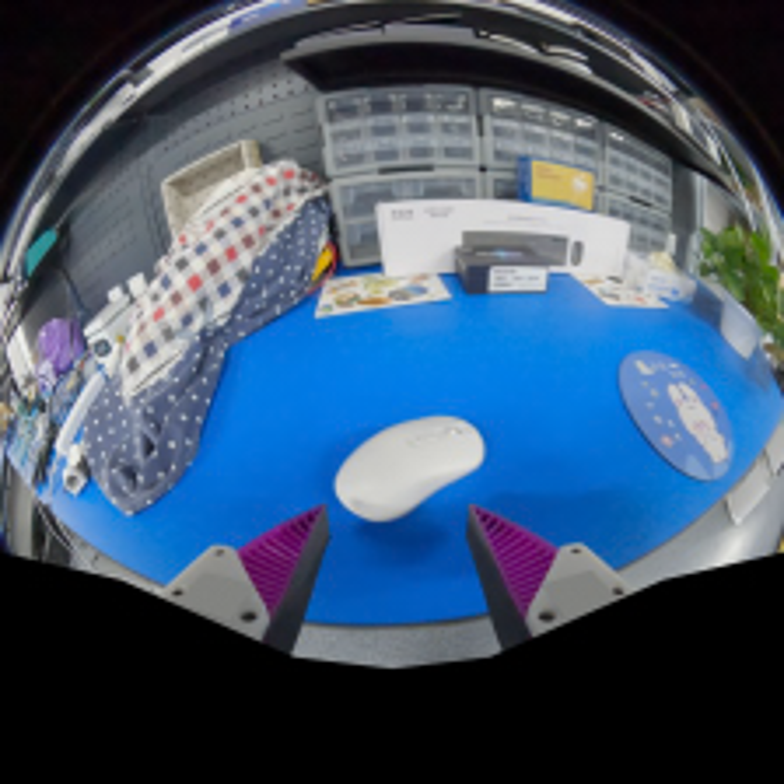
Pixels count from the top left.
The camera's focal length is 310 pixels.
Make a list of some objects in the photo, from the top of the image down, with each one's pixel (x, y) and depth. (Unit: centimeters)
yellow box: [551, 183]; 39.0 cm
beige storage basket: [187, 190]; 50.6 cm
clear plastic drawer cabinet: [355, 201]; 48.3 cm
white cardboard box: [418, 236]; 47.5 cm
small black box: [484, 260]; 43.5 cm
checkered cloth: [208, 267]; 34.9 cm
colorful printed card: [369, 292]; 49.4 cm
colorful printed card: [610, 292]; 45.4 cm
navy polka dot cloth: [141, 446]; 25.9 cm
white computer mouse: [400, 467]; 21.0 cm

